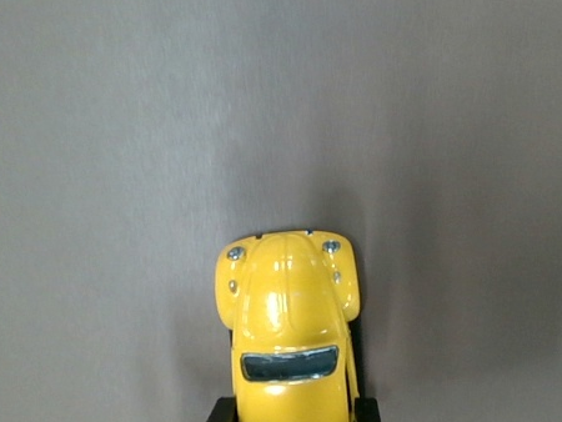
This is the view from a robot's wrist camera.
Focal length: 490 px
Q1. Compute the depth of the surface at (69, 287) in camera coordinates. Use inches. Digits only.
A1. 7.0

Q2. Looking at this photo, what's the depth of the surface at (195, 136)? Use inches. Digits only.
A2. 6.7

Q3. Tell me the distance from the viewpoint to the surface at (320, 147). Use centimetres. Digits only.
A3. 16.8

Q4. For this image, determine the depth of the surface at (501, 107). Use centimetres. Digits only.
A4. 16.3

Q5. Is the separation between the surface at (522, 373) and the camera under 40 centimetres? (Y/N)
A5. Y.

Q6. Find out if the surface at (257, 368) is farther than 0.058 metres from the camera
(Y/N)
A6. Y.

